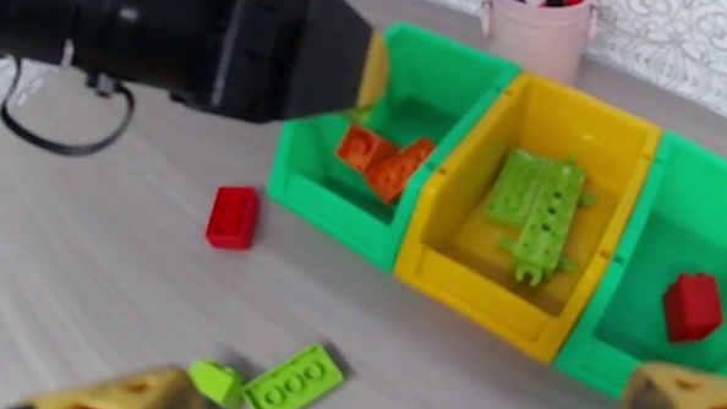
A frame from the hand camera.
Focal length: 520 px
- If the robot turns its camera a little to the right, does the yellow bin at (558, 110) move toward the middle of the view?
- yes
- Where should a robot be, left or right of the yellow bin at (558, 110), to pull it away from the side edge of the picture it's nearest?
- left
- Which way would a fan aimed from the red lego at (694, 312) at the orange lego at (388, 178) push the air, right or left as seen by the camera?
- left
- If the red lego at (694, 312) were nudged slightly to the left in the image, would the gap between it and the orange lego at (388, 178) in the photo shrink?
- yes
